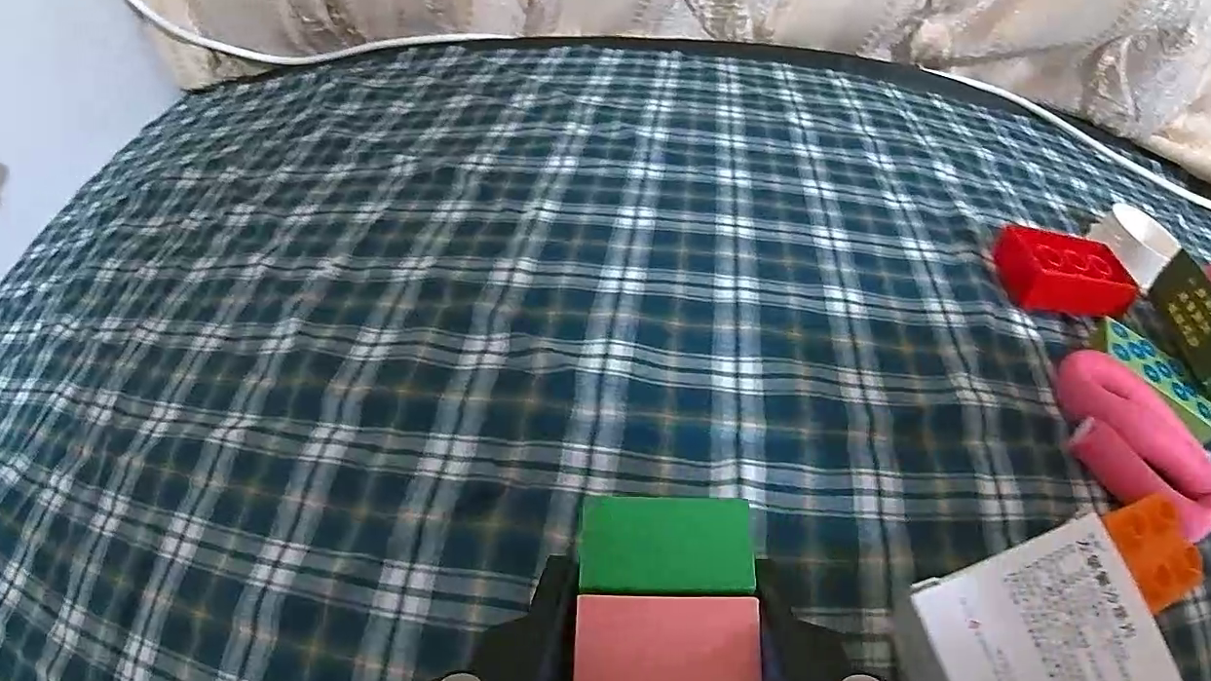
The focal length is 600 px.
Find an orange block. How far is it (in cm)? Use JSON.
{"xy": [1144, 524], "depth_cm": 12.4}
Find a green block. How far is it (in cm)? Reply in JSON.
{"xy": [652, 547], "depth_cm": 10.8}
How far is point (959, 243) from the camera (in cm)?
23.0
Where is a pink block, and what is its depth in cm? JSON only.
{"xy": [652, 661], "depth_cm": 9.5}
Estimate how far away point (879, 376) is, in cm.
17.9
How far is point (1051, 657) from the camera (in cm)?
10.3
